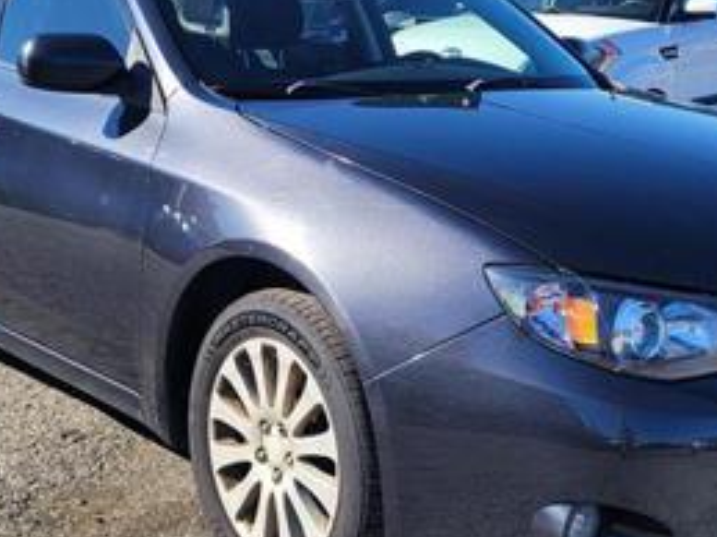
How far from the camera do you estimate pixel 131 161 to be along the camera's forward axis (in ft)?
10.6

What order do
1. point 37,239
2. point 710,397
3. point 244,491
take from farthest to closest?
point 37,239
point 244,491
point 710,397

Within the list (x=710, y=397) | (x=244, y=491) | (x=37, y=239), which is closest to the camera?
(x=710, y=397)

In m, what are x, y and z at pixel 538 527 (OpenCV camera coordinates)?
(0.35, 0.49, 2.44)

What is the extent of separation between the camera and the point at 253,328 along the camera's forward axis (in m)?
2.87

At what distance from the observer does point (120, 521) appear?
3.41 m

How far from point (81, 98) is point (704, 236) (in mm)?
1817

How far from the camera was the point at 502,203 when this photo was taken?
2.62 metres

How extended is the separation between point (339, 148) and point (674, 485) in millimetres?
1066

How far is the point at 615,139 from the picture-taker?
3.13 meters

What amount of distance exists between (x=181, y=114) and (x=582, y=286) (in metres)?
1.25

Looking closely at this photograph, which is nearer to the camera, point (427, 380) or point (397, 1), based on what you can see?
point (427, 380)

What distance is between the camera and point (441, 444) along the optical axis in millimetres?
2510

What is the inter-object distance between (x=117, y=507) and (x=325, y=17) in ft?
5.05

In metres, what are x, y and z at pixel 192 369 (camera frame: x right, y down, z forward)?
(-0.42, 0.25, 3.19)

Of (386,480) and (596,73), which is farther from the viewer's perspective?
(596,73)

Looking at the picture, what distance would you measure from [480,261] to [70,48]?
1.35m

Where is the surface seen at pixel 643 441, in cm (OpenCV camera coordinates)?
(53, 32, 233)

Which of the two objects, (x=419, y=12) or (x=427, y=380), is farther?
(x=419, y=12)

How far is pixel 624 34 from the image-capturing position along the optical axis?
7645 millimetres

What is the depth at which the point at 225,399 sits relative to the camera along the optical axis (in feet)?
9.91

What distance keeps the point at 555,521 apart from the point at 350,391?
1.64 feet

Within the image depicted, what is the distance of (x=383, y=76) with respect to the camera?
354 centimetres
